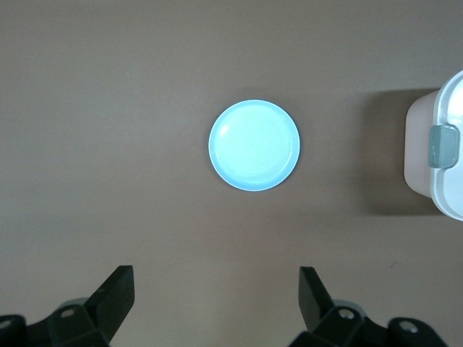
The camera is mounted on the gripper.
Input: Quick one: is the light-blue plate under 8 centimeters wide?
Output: No
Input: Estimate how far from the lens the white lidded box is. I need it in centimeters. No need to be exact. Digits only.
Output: 42
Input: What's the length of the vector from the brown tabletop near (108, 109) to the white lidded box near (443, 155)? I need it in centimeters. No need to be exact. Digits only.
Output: 62
